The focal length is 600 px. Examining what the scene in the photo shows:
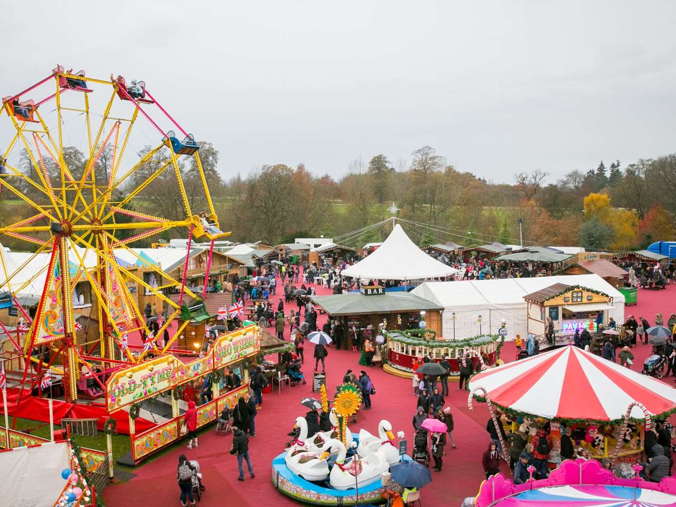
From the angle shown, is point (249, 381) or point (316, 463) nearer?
point (316, 463)

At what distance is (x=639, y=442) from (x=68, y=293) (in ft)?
40.2

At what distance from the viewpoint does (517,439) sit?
33.4 ft

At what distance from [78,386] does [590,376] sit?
11.8 m

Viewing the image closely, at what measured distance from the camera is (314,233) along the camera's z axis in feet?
205

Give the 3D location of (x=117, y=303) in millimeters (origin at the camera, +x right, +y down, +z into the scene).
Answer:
(-5855, 1316, 15740)

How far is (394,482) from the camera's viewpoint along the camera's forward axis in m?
8.85

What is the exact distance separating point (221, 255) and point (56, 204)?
21.0 meters

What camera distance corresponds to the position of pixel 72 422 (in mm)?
12797

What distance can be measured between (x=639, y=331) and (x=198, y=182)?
44.7 m

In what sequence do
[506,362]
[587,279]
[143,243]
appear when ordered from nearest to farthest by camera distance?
[506,362]
[587,279]
[143,243]

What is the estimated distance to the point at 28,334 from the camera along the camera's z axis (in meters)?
15.1

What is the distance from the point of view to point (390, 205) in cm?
7139

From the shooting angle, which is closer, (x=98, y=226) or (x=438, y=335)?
(x=98, y=226)

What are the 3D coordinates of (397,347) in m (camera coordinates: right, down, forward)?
(1.72, 2.73, 17.47)

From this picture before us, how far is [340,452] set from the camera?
31.3ft

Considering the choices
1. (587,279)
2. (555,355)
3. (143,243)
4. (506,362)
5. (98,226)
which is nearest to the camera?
(555,355)

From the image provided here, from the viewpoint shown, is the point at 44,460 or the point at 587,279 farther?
the point at 587,279

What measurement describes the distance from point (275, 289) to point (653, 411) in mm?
27212

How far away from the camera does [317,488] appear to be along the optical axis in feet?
30.9

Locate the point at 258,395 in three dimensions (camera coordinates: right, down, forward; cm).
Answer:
(-189, 335, 1411)

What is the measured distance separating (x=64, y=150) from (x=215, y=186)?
16.3 metres

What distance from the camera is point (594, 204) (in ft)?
195
